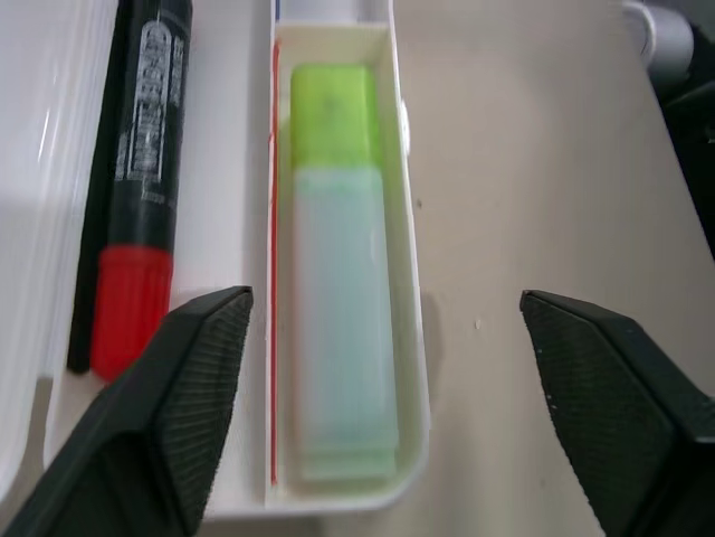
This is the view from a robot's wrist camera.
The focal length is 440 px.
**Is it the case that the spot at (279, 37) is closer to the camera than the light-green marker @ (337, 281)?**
Nope

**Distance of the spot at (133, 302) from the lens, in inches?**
Roughly 4.1 in

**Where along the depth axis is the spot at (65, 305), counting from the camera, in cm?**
Roughly 11.0 cm

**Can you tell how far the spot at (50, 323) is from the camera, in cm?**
Roughly 10.9 cm

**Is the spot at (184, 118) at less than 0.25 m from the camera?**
Yep

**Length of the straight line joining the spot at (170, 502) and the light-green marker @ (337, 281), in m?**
Roughly 0.067 m

